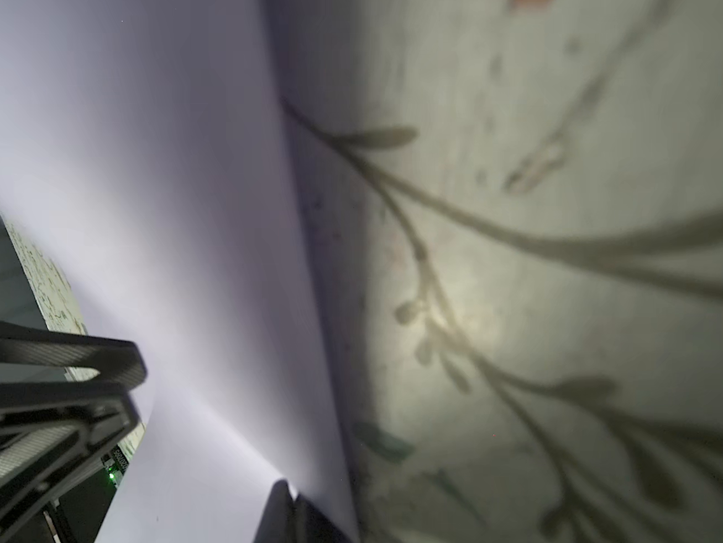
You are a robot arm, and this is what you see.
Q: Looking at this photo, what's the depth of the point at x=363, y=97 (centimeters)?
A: 4.7 centimeters
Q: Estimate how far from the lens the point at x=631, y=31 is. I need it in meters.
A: 0.033 meters
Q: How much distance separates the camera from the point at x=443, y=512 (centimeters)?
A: 6.2 centimeters
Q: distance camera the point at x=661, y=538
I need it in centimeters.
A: 4.3 centimeters
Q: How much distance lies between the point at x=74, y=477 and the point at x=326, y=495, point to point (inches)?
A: 3.7 inches
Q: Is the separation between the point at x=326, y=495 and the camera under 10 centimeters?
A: yes
